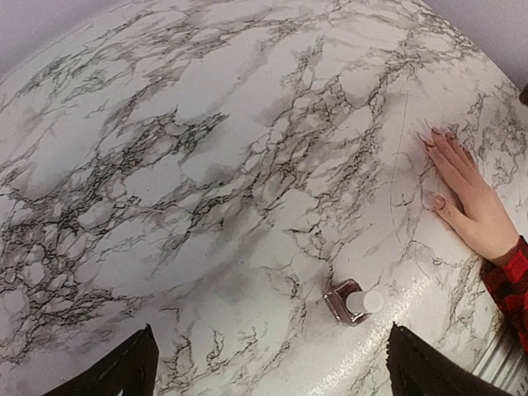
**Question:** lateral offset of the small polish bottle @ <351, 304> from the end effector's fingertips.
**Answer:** right 6 cm

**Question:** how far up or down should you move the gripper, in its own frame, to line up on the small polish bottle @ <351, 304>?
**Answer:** down 6 cm

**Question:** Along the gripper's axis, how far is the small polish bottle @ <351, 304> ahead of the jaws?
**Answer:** 8 cm

